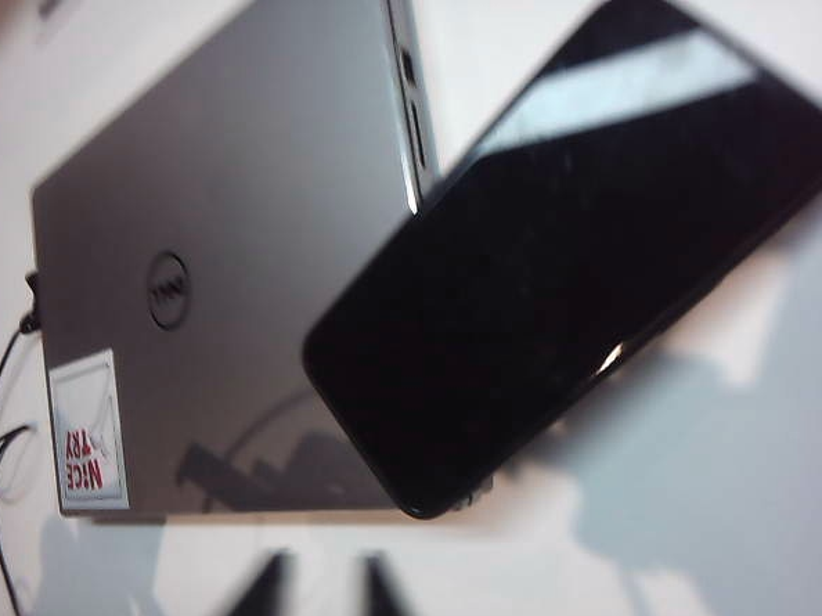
If you push the white rectangular sticker @ (89, 443) sideways from its left side, as seen from the camera, does it move toward the gripper or away from the gripper?
Answer: Toward the gripper
If this photo were mirrored horizontally, which would appear on the right, the black phone @ (653, 152) or the white rectangular sticker @ (89, 443)?
Answer: The white rectangular sticker
If this image were displayed normally, would the black phone @ (653, 152) show up on the right or left half?
Answer: Right
